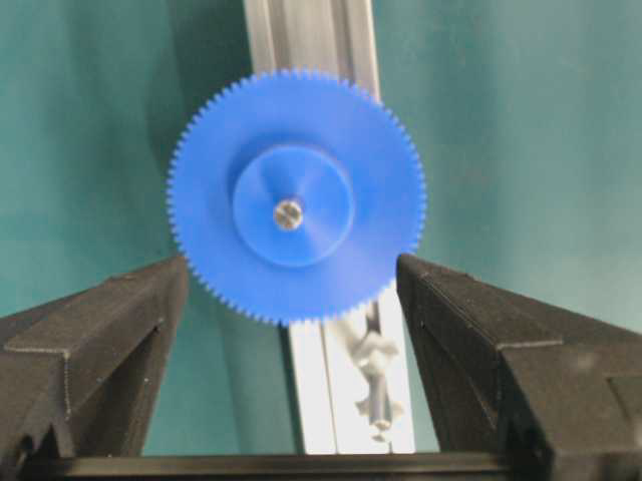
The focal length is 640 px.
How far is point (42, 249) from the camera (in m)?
0.381
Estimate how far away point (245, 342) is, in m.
0.382
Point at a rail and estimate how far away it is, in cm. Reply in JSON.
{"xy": [312, 41], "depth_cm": 31.8}
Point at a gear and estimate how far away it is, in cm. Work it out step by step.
Location: (298, 195)
Opposite edges: (169, 215), (422, 176)
Apparent size = sqrt((422 - 169)^2 + (215 - 176)^2) = 256 px
True size ≈ 12.8 cm
Depth = focal length * true size / apparent size = 640 * 12.8 / 256 = 32.0 cm
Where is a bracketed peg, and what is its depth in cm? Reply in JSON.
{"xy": [376, 385], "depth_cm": 34.8}
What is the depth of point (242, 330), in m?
0.381
